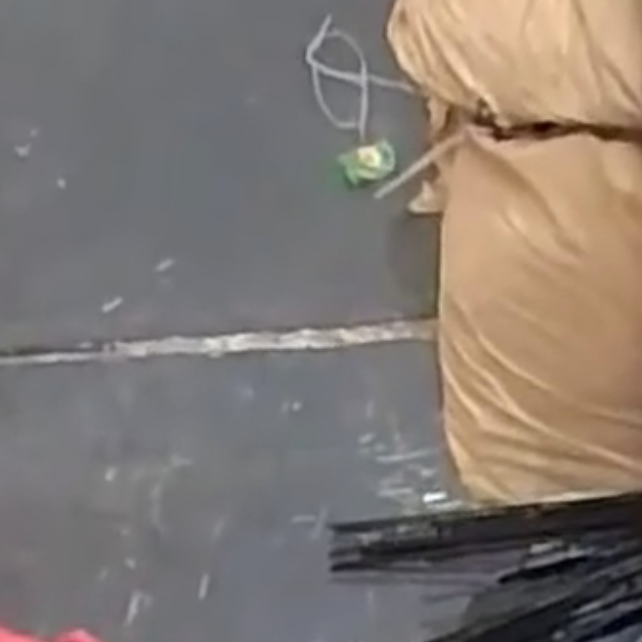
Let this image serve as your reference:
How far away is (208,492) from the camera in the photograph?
1.350 meters

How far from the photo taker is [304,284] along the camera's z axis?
145.6 centimetres

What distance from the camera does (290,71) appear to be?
1.709 metres

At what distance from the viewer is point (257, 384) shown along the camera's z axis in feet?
4.545

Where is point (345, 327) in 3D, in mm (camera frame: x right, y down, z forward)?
(24, 6, 1412)

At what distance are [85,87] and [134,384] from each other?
17.71 inches

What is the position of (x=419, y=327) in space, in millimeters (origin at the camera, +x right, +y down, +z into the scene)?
(96, 7, 1406)

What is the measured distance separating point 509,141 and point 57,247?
58.7 centimetres

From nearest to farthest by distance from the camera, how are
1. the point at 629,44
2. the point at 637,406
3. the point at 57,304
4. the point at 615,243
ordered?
1. the point at 629,44
2. the point at 615,243
3. the point at 637,406
4. the point at 57,304

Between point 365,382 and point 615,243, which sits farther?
point 365,382

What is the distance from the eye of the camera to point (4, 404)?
4.633 feet

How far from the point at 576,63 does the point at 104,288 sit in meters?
0.672

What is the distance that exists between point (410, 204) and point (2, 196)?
1.382 feet

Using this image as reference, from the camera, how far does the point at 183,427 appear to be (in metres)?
1.383

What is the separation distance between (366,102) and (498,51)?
592 millimetres

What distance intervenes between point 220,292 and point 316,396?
16.5cm

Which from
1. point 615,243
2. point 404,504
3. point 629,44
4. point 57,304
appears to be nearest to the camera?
point 629,44

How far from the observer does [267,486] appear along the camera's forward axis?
1.338 metres

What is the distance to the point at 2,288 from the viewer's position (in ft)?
4.822

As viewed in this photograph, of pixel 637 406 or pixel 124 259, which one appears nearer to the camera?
pixel 637 406

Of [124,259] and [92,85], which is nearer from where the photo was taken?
[124,259]

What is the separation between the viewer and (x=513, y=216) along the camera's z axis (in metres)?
1.107

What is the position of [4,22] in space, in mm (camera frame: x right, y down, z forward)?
(-384, -365, 1787)
